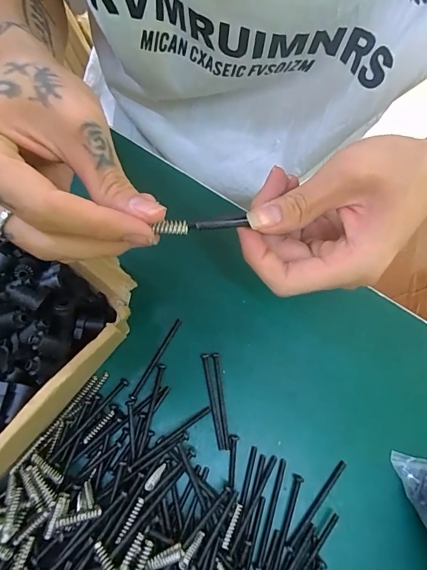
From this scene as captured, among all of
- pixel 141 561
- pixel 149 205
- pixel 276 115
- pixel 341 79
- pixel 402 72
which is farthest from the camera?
pixel 276 115

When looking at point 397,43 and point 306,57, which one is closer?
point 397,43

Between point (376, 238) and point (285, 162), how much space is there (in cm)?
17.7

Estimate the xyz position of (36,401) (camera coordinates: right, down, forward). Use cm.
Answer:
(-8.6, 5.6, 17.0)

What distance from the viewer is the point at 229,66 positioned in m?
0.269

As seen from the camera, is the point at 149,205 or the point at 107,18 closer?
the point at 149,205

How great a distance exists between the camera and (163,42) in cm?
27.2

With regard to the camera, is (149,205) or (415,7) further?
(415,7)

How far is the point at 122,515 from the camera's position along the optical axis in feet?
0.651

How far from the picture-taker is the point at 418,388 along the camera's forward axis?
0.819ft

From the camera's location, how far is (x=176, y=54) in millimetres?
280

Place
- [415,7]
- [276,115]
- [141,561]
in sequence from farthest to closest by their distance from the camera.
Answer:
1. [276,115]
2. [415,7]
3. [141,561]

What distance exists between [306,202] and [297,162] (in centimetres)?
15.0

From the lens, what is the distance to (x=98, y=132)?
15.8 centimetres

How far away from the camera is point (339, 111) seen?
26.6 cm

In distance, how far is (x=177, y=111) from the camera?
36.4cm

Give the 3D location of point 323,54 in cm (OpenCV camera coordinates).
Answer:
(8.1, -16.9, 25.9)

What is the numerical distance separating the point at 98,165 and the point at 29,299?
0.086 meters

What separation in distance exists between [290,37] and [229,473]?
0.293 m

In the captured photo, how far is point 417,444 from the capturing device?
23.8 centimetres

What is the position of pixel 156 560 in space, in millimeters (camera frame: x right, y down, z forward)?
(-30, 147, 188)

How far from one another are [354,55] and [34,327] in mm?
278

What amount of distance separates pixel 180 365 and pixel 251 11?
234 millimetres
